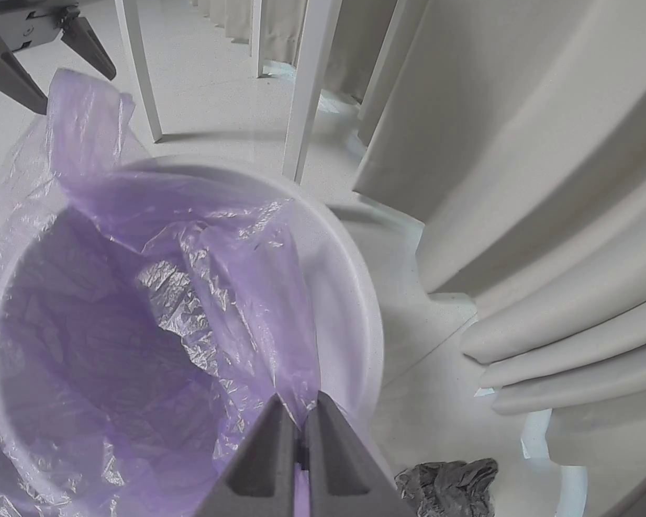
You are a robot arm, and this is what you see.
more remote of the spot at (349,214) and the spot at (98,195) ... the spot at (349,214)
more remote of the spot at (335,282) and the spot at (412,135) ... the spot at (412,135)
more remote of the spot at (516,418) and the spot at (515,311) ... the spot at (516,418)
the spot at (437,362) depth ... 38.4 centimeters
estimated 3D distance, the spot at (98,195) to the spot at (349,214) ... 39.3 centimeters
